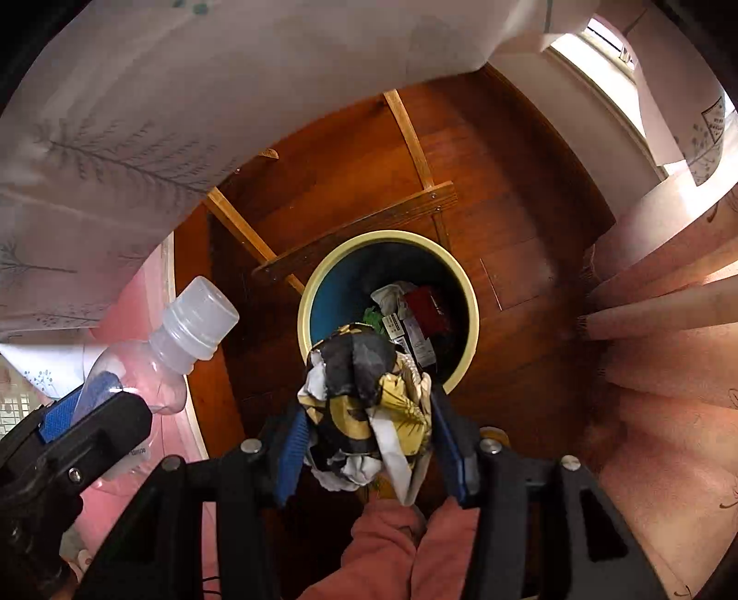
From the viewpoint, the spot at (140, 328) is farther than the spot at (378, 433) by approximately 26 centimeters.
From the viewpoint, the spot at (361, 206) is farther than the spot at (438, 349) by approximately 15 centimeters.
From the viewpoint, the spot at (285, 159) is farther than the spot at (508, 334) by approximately 18 centimeters.
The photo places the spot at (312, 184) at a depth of 69 centimeters.
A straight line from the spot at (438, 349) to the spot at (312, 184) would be 54 centimeters long.
